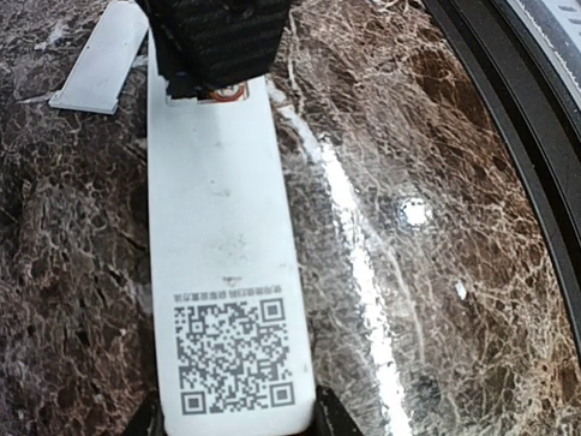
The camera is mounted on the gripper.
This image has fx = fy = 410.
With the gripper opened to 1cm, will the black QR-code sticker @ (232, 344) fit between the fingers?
nope
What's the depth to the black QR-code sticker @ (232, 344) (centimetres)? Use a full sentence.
From the lens, the black QR-code sticker @ (232, 344) is about 8.8cm away.
